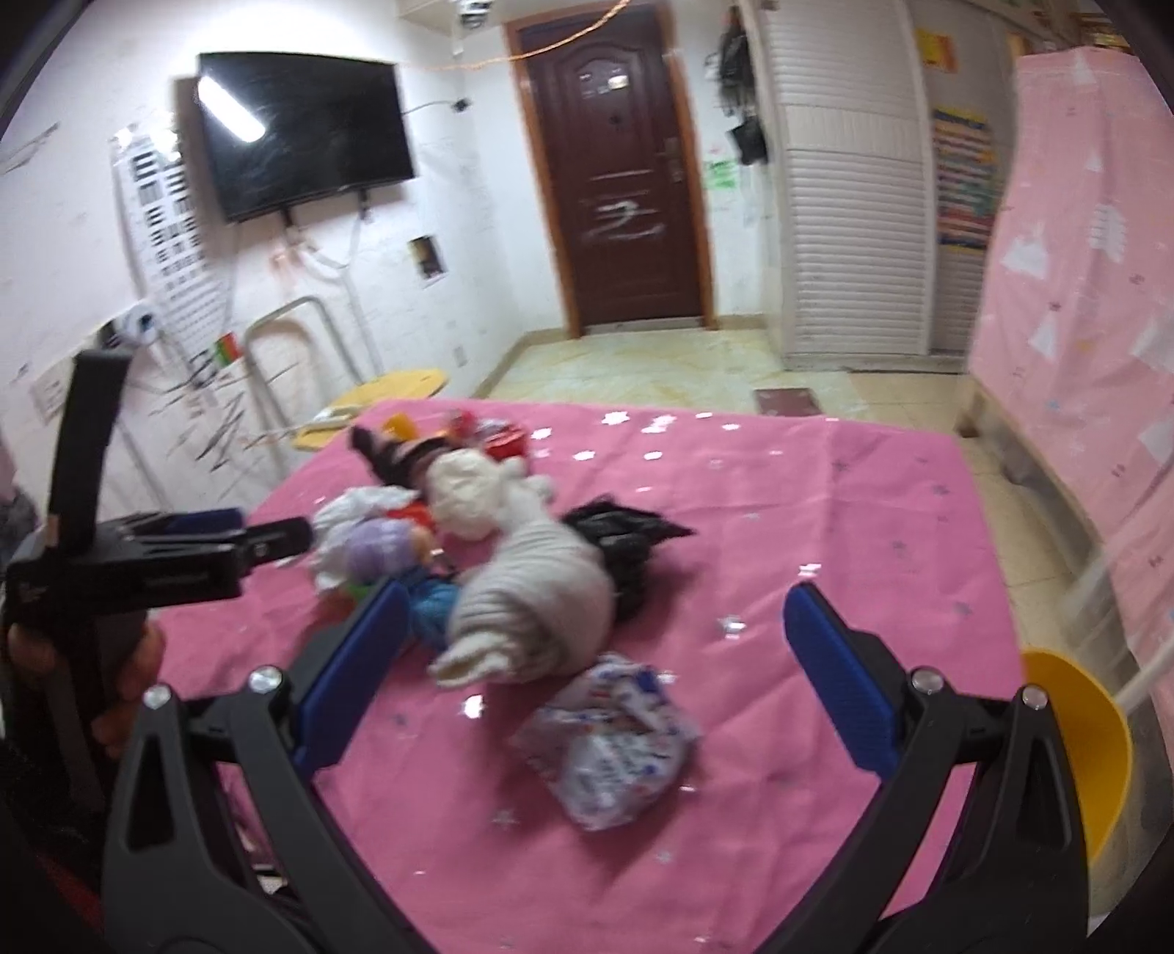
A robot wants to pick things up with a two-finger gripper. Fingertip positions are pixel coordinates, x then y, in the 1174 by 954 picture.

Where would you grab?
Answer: [[555, 821], [697, 711]]

